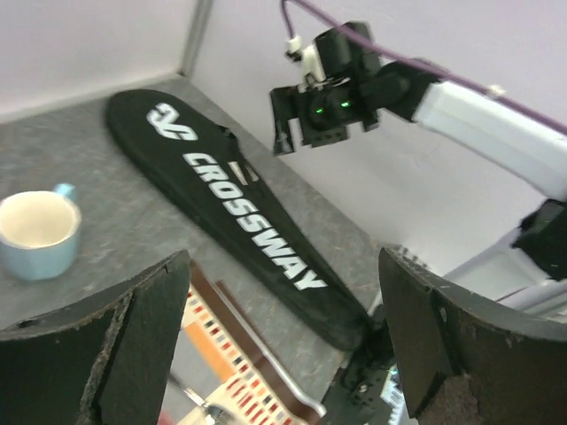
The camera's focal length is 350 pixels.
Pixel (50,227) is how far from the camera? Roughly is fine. 43 centimeters
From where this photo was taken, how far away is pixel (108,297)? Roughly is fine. 10 centimeters
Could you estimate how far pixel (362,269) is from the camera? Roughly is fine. 76 centimeters
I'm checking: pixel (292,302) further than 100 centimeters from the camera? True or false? false
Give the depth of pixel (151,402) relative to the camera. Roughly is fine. 11 centimeters
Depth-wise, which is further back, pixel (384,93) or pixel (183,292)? pixel (384,93)
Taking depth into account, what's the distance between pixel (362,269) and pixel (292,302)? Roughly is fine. 22 centimeters
